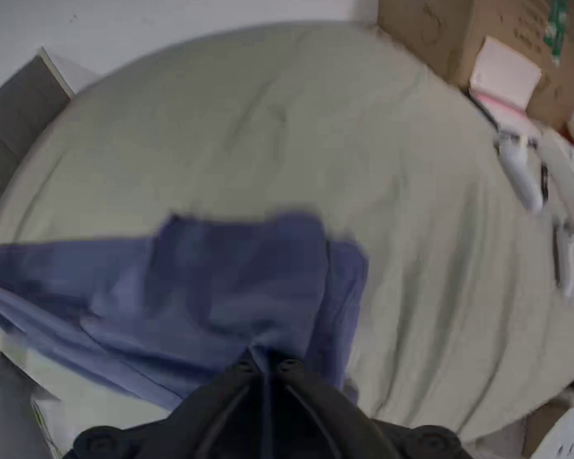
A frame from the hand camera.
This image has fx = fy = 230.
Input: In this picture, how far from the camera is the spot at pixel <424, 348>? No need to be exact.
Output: roughly 16 cm
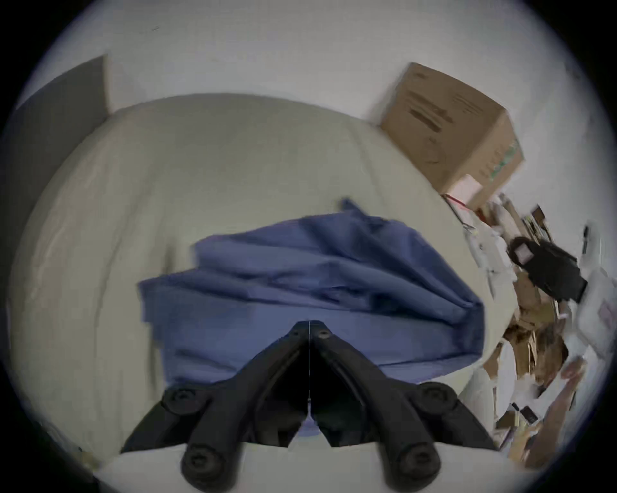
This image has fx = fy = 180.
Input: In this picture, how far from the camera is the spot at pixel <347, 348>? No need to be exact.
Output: roughly 8 cm
